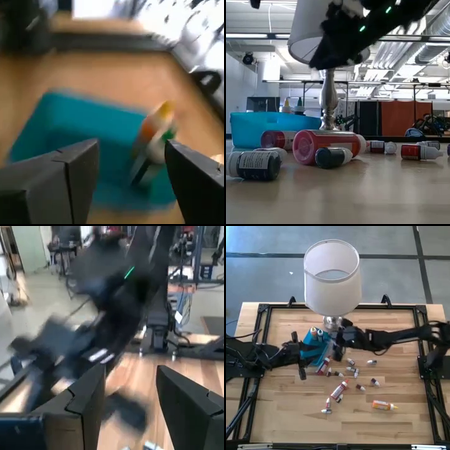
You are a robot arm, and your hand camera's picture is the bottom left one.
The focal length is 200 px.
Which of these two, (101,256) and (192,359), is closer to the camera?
(101,256)

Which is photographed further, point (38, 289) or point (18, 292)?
point (38, 289)

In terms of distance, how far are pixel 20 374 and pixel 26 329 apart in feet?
9.033

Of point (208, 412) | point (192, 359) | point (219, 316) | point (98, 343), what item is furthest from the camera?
point (219, 316)

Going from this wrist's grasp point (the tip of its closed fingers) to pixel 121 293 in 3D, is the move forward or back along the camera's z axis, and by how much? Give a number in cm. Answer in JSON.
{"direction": "forward", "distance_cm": 9.8}

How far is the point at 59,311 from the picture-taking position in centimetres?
375.0

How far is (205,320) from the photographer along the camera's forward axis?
8.887 feet

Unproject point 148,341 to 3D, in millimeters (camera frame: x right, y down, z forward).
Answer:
(133, 13, 735)

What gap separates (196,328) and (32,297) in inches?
145.69

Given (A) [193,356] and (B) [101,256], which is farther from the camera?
(A) [193,356]

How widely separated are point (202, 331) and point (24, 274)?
17.060 ft

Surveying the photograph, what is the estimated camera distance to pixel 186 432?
7.3 centimetres

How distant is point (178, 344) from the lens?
699 mm

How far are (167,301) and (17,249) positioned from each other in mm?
5785

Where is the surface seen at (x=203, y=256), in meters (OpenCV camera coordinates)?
(0.929, -0.821, 2.009)

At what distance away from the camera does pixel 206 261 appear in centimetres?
195.0

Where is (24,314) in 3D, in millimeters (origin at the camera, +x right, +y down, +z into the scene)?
(-1607, -440, 3735)

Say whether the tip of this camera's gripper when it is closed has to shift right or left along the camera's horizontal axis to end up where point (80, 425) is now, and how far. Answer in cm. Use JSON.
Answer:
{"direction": "left", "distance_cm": 2.1}

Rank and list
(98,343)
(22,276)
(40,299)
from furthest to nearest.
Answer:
(22,276), (40,299), (98,343)

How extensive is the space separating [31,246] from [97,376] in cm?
617.6

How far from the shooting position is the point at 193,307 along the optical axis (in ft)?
10.609

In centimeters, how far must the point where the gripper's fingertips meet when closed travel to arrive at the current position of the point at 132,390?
45.6

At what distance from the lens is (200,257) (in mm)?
1928

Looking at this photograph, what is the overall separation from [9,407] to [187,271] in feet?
6.130

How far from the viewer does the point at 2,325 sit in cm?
23.3

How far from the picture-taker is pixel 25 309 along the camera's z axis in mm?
3950

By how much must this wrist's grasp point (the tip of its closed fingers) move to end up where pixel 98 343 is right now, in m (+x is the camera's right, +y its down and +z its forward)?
(-0.025, -0.015, 0.085)
